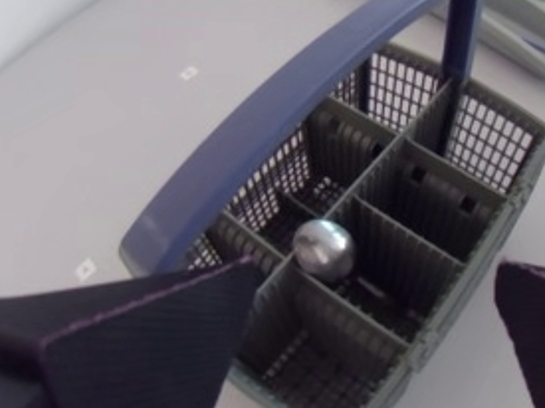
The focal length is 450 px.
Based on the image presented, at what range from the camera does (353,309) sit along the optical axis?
20.6 cm

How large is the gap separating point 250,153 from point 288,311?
14.4 cm

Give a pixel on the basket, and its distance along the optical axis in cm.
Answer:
(357, 212), 24.4 cm

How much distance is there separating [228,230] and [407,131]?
0.116m

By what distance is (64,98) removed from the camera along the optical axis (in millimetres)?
485

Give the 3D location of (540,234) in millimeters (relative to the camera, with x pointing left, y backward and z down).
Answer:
(-214, -317, 29)

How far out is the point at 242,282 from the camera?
0.109 m

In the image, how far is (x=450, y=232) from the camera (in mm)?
275

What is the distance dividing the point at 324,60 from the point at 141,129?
333 mm

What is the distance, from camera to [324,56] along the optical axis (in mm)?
141

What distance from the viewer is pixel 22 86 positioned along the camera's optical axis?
1.685ft

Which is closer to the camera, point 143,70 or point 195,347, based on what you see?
point 195,347

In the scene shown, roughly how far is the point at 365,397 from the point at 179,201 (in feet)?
0.703

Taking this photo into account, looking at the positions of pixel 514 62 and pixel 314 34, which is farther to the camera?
pixel 314 34

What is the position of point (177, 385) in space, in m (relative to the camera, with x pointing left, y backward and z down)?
(0.019, -0.078, 0.033)

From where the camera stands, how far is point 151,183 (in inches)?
15.82

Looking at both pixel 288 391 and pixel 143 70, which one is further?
pixel 143 70

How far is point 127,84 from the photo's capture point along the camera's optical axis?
479 mm
